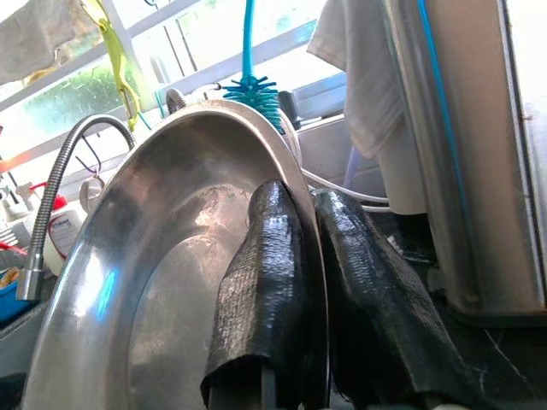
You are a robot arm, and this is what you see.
Compare the depth of the point at (400, 260) and the point at (344, 184); which is closer to the camera?
point at (400, 260)
The point at (64, 343) is how far from the camera? Report lengths in inches. Leave out the unit.
7.5
Can you measure the point at (484, 114) to the point at (518, 230)? Report lengths in inches. Leave out the unit.
2.7
i need the depth for the point at (257, 219)
Report lengths in inches. Leave out the unit.
3.0
depth from camera for the point at (484, 114)
Report lengths in inches. Leave out the unit.
7.0
Tell me if the point at (518, 230) is farther away than the point at (238, 157).
yes
Can you estimate how far the point at (257, 219) is from the point at (344, 184)? Report lengths in inches. Leave out the unit.
15.1
What's the straight distance from the point at (400, 260) over to the point at (238, 157)? Report lengths in inches. Leave out the unit.
4.1
